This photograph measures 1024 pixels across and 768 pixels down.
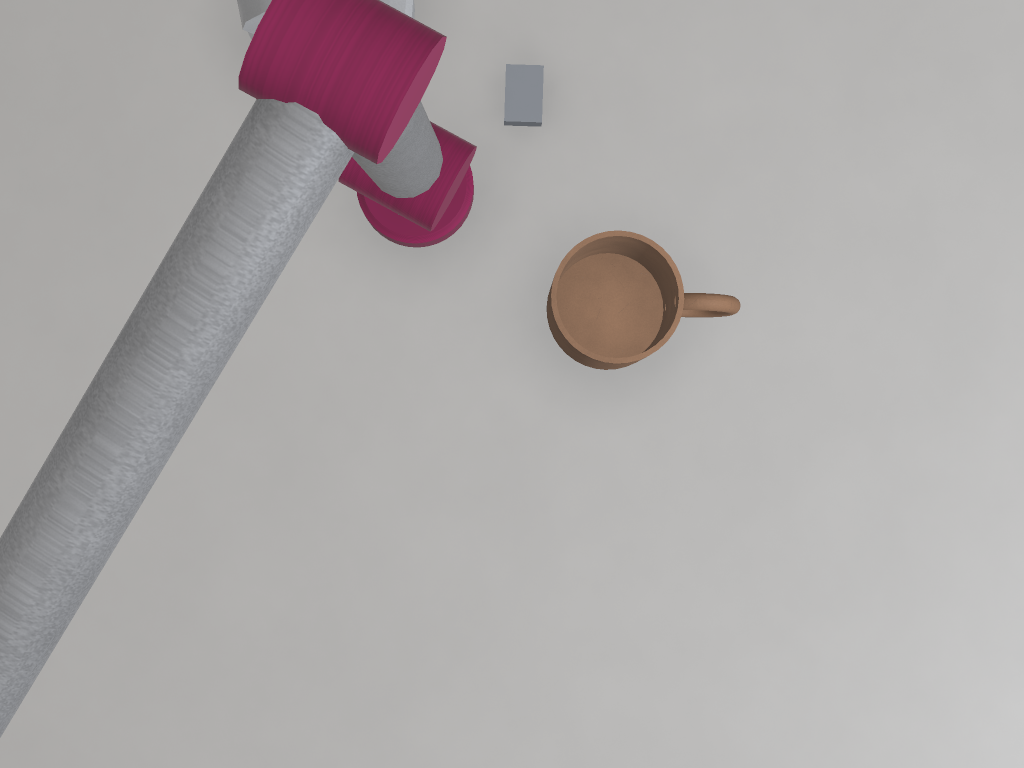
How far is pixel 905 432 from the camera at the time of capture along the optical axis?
1276 mm

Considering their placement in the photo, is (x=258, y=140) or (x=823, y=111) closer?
(x=258, y=140)

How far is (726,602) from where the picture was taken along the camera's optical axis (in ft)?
4.177

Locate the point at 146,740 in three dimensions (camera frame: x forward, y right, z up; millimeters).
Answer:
(1269, -220, -214)

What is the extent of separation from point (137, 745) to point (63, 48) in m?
0.423

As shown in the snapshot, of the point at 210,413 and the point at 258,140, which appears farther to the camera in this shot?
the point at 210,413

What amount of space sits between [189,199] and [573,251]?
0.259 m

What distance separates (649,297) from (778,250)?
0.275 ft

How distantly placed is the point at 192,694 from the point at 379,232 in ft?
0.983

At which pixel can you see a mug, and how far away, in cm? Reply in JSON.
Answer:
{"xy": [622, 300], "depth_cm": 127.3}

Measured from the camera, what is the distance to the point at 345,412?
4.182 feet

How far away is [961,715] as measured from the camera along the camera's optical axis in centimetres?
127.2

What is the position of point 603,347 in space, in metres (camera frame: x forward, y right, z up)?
(1.272, 0.055, 0.022)

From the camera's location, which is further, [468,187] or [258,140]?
[468,187]

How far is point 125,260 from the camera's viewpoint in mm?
1276

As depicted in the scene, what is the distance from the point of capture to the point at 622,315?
50.11 inches

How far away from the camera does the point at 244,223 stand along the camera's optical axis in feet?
2.513

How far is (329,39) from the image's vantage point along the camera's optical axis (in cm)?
74.1
